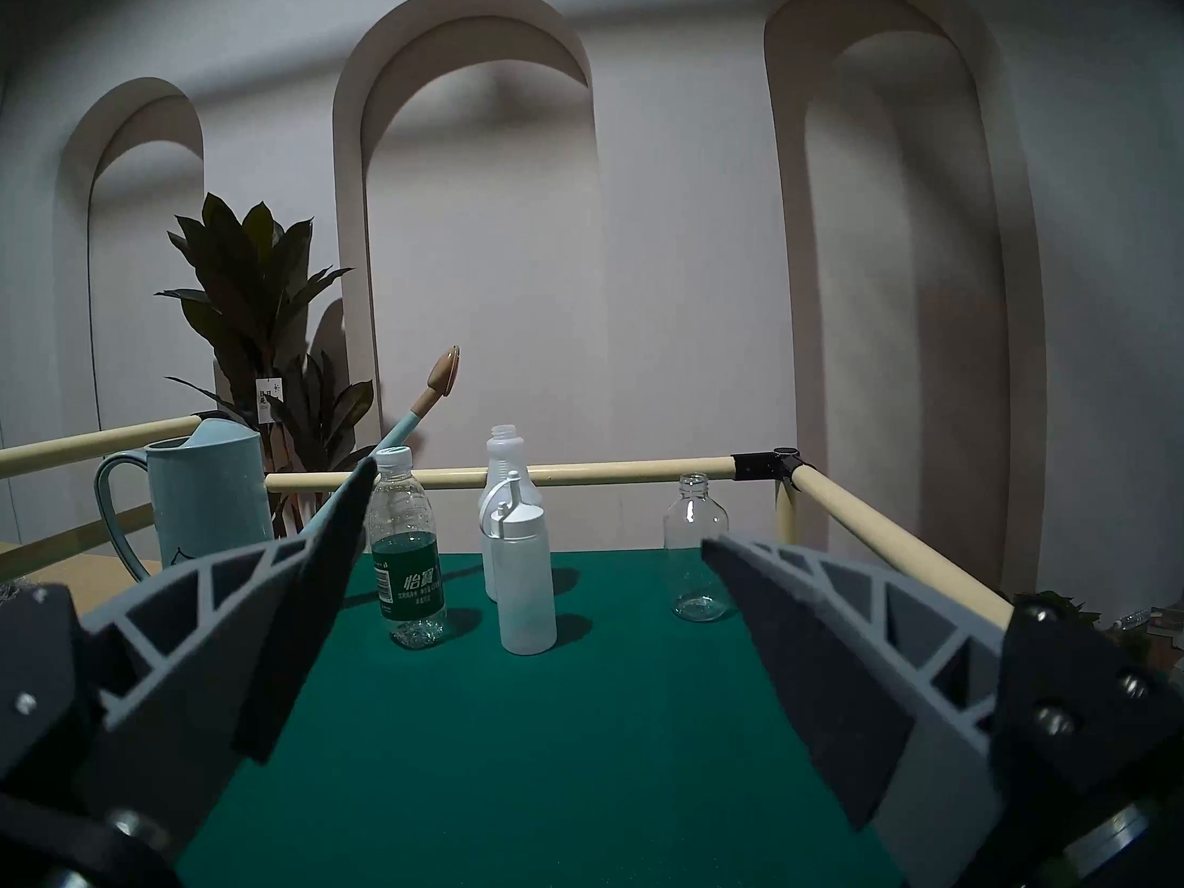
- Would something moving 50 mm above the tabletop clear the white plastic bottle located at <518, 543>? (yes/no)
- no
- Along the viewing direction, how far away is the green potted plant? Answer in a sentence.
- Measured from the camera, the green potted plant is 1352 mm away.
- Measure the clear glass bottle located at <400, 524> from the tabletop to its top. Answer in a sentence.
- The clear glass bottle located at <400, 524> rises 170 mm from the tabletop.
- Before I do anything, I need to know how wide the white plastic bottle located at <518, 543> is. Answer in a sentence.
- The physical width of the white plastic bottle located at <518, 543> comes out to 49 mm.
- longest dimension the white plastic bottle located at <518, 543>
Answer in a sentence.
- The span of the white plastic bottle located at <518, 543> along its longest direction is 164 mm.
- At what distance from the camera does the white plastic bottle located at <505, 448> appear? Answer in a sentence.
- The depth of the white plastic bottle located at <505, 448> is 547 mm.
